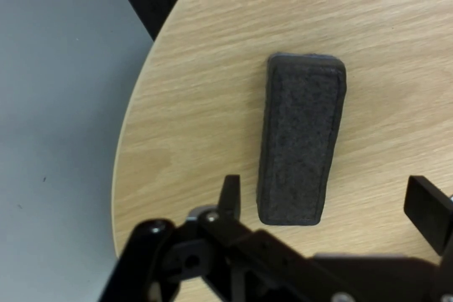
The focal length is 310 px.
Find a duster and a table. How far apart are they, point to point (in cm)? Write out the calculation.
Duster: pixel (301, 140), depth ≈ 21.4 cm
Table: pixel (190, 126), depth ≈ 22.8 cm
Difference across the image ≈ 8.1 cm
Depth difference = 22.8 − 21.4 = 1.4 cm
Total distance = √(difference across the image² + depth difference²) = √(8.1² + 1.4²) = 8.2 cm
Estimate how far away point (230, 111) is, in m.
0.224
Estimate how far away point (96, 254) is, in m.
0.329
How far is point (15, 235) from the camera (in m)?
0.307
